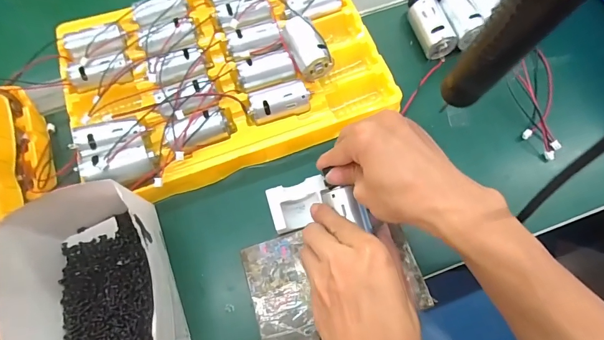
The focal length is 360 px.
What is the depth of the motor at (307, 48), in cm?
37.8
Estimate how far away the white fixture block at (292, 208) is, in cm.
33.7
